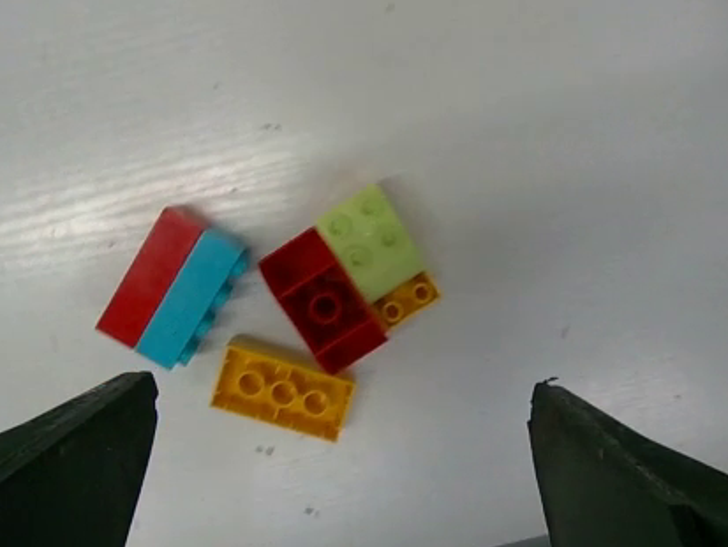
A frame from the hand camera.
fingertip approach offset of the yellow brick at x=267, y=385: 10.3 centimetres
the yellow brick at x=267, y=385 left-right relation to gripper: left
